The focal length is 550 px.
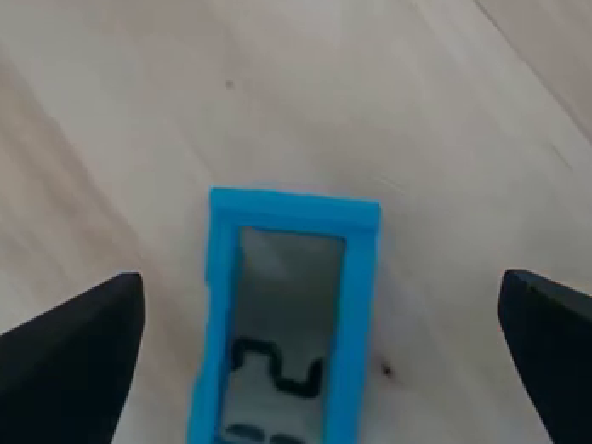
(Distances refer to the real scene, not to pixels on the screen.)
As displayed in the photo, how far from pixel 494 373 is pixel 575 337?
1.64 inches

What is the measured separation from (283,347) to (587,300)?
58mm

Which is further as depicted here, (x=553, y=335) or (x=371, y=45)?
(x=371, y=45)

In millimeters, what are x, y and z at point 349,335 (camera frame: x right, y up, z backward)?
(11, -23, -115)

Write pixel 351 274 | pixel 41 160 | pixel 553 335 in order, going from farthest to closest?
pixel 41 160, pixel 351 274, pixel 553 335

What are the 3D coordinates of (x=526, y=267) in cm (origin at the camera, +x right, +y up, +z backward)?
(5.0, -1.0, -12.3)

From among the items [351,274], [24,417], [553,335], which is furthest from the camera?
[351,274]

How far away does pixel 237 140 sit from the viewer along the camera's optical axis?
0.130m

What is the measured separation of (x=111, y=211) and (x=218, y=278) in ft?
0.119

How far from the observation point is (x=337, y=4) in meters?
0.127

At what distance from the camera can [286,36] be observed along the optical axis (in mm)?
128

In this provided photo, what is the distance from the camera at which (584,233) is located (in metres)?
0.122

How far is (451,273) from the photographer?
0.125 meters

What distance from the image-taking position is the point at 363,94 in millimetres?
126

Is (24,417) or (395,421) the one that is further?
(395,421)

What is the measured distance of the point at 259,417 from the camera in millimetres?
118

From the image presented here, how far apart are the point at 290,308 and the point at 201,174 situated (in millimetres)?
39

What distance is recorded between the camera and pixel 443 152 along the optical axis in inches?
4.91

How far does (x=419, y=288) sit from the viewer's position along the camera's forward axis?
0.126 m

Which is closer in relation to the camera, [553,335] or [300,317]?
[553,335]

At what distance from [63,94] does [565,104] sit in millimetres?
118

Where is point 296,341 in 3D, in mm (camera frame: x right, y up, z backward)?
(0, -25, -117)

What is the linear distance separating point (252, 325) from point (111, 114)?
0.062 meters
